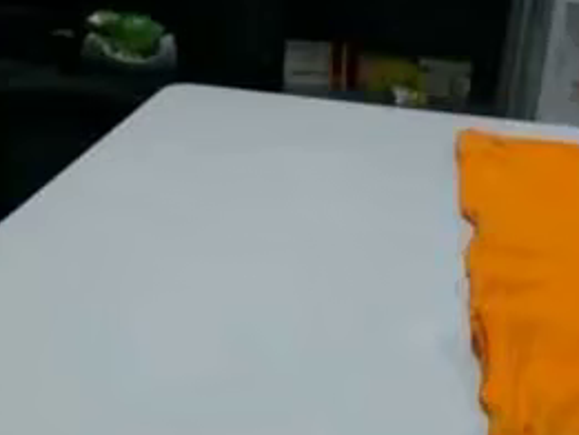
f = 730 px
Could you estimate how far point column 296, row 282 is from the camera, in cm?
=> 45.6cm
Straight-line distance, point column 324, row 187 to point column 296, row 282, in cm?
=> 14.9cm
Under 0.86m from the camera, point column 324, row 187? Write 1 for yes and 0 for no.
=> 1
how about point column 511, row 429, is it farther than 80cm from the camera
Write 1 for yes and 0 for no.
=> 0
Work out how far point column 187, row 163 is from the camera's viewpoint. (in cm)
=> 62.9cm
